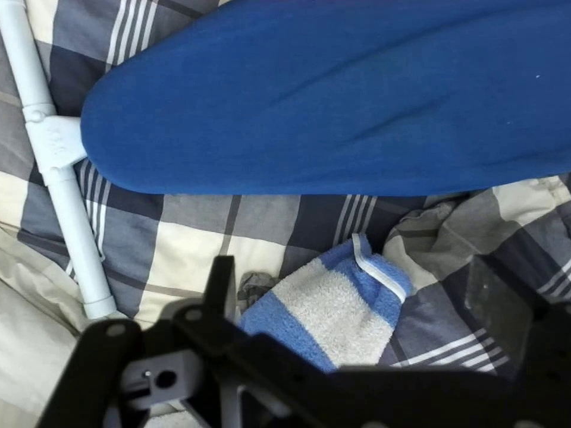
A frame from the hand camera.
**What is the distance between the camera and the solid blue padded board near (364, 101)?
(A) 21.4 cm (B) 46.7 cm**
B

**Checking: how far is the white crossbar near (74, 220) from my camera right now?
(A) 46.5 cm (B) 28.4 cm**
A

**Range to the surface at (293, 240)?
(A) 25.1 cm (B) 50.3 cm (C) 6.3 cm (D) 12.5 cm**
B

**What depth does the camera see the towel near (335, 303) at?
(A) 45.1 cm (B) 29.5 cm**
A

**Estimate the distance from the camera to the surface at (194, 118).
(A) 18.5 cm (B) 44.0 cm (C) 12.0 cm (D) 28.5 cm**
B

**How much extra depth does the surface at (212, 100) have over the surface at (491, 313)?
(A) 29.6 cm (B) 50.3 cm (C) 17.4 cm (D) 10.2 cm**
A

